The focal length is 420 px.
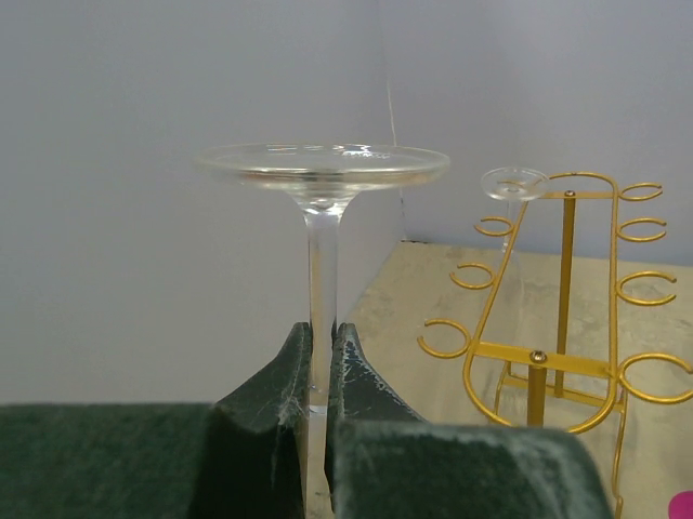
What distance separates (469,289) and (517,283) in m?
0.093

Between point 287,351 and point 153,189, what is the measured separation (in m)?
0.393

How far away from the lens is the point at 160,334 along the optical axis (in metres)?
0.462

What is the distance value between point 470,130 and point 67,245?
0.762 meters

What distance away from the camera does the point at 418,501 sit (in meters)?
0.029

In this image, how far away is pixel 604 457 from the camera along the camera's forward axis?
51.8 centimetres

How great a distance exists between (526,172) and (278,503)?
460 mm

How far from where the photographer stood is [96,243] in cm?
39.2

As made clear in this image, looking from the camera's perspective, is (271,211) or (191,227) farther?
(271,211)

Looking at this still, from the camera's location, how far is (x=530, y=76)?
0.778 m

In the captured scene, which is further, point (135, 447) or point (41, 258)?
point (41, 258)

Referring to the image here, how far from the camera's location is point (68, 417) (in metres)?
0.033

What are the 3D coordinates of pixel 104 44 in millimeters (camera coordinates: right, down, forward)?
(-229, -203, 385)

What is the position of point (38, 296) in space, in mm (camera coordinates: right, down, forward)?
(-264, 28, 351)

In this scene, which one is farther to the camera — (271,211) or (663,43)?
(663,43)

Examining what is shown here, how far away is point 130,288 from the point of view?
42.6cm

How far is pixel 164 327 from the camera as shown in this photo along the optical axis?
0.465 m
